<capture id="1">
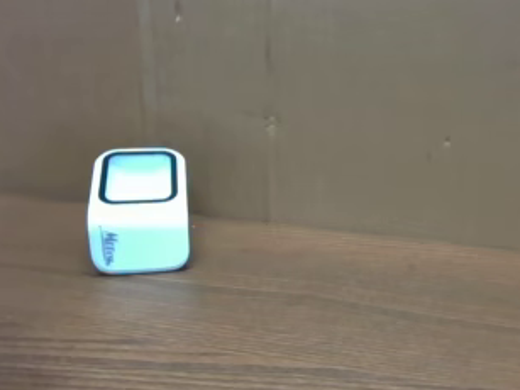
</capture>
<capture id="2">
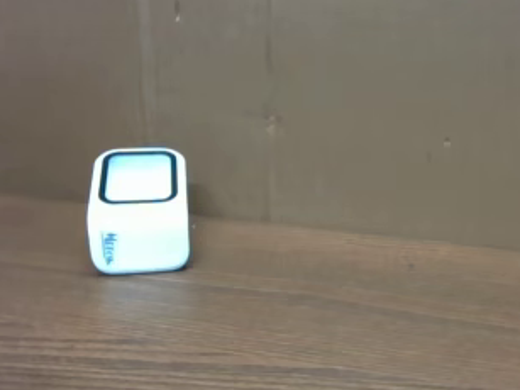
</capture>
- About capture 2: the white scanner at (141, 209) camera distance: 50.8 centimeters.
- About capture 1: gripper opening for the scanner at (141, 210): 9.1 centimeters.
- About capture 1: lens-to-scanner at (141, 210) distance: 50.8 centimeters.
